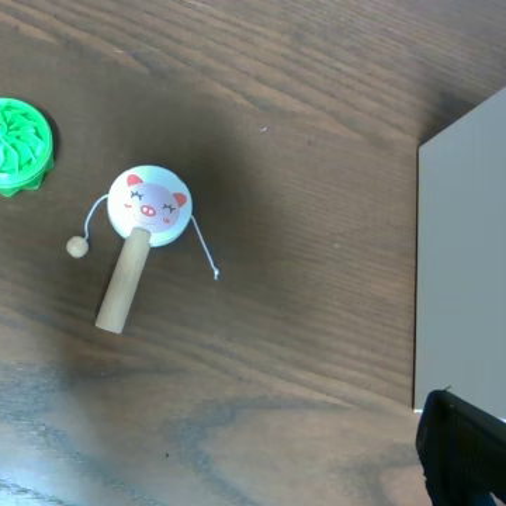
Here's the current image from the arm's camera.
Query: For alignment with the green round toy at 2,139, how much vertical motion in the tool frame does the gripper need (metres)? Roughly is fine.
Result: 0.02 m up.
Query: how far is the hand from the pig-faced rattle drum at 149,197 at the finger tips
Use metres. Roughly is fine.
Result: 0.19 m.
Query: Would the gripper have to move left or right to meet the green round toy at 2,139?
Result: Left.
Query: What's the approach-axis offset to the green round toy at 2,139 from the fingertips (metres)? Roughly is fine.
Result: 0.17 m.
